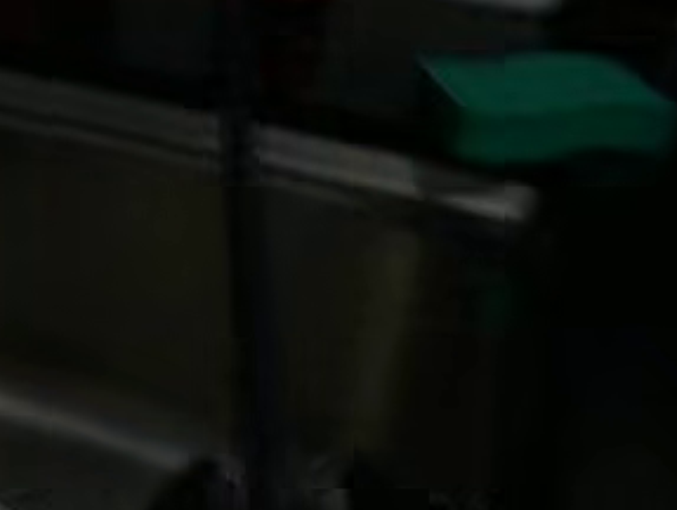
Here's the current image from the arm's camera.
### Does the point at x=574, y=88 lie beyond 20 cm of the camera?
Yes

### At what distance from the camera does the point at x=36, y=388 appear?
55.4 cm

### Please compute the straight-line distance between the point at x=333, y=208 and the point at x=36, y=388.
21.5 cm

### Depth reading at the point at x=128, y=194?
50.1 cm

